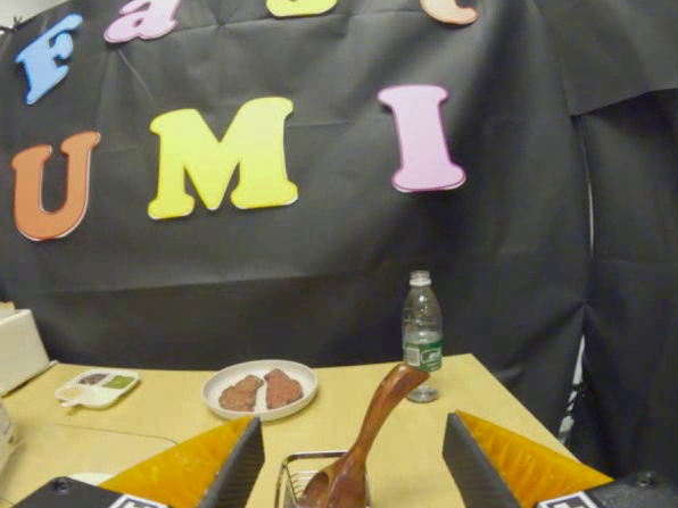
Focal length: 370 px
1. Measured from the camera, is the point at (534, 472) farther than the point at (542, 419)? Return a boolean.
False
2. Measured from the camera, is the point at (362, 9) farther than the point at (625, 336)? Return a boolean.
True
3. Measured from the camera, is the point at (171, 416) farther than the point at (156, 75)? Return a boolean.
False
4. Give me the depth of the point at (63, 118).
70.2 centimeters
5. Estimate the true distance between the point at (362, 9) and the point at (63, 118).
86.5 centimeters
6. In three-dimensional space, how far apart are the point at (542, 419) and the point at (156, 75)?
148.7 centimeters
